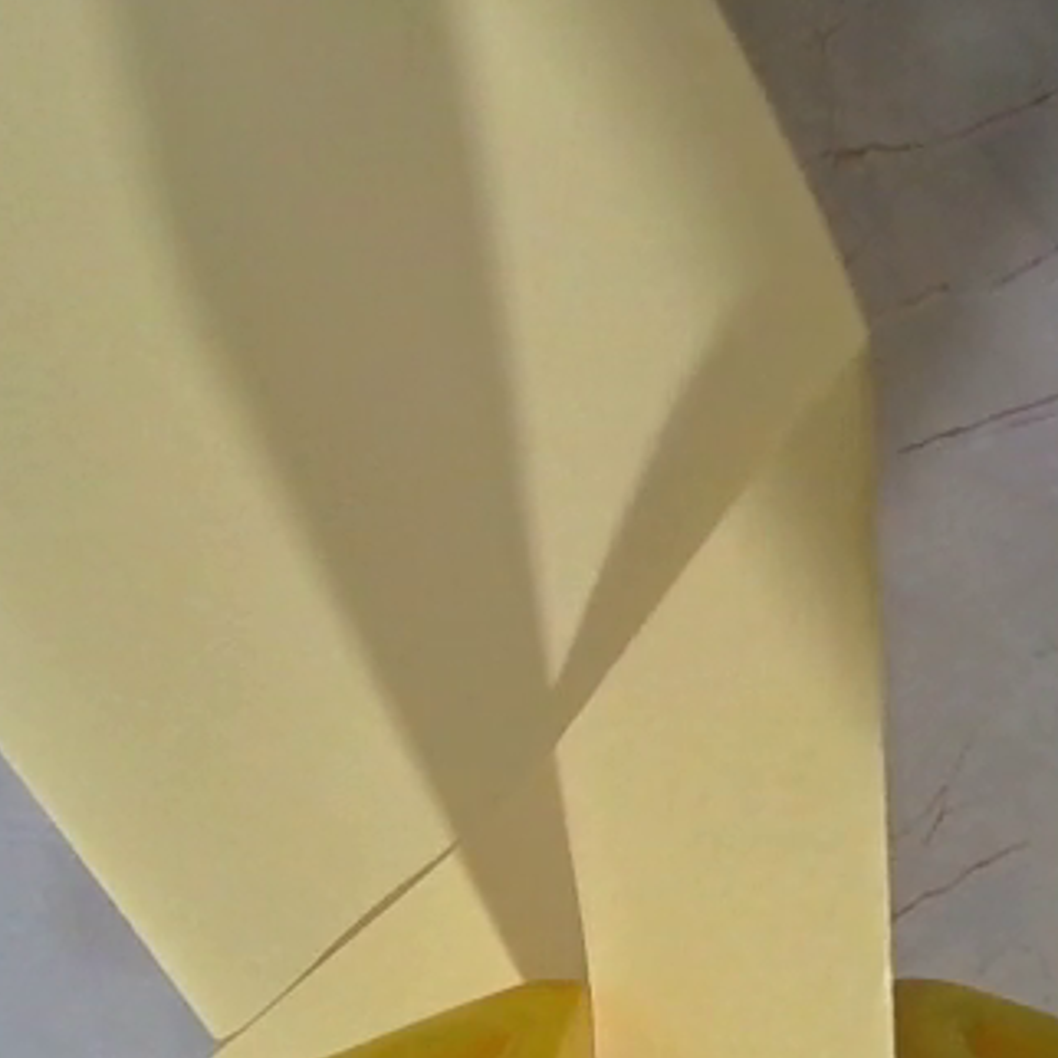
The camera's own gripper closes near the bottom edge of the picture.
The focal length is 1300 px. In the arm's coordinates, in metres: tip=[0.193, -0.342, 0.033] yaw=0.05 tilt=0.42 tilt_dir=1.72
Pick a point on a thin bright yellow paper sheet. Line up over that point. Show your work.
Thin bright yellow paper sheet: at (280, 363)
Going straight down, the gripper lands at: (731, 1051)
Error right in the picture: about -0.036 m
Error up in the picture: about 0.051 m
Picture right, in the arm's axes = (cos(yaw), sin(yaw)) = (cos(0.05), sin(0.05)) = (0.999, 0.050)
Picture up, in the arm's axes = (-sin(yaw), cos(yaw)) = (-0.050, 0.999)
Move = error right * picture right + error up * picture up = -0.036 * (0.999, 0.050) + 0.051 * (-0.050, 0.999) = (-0.039, 0.049) m
New position = tip + move = (0.193, -0.342) + (-0.039, 0.049) = (0.154, -0.293) m
Distance to move = sqrt((-0.039)^2 + 0.049^2) = 0.063 m
Lined up already (within 0.02 m)? 0.063 >= 0.02, so no
